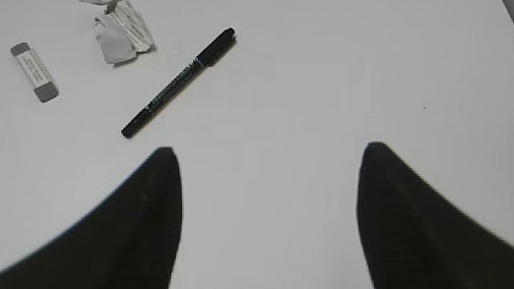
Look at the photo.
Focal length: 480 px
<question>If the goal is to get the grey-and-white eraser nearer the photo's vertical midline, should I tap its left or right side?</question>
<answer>left</answer>
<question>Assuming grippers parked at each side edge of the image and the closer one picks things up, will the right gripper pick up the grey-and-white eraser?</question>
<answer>no</answer>
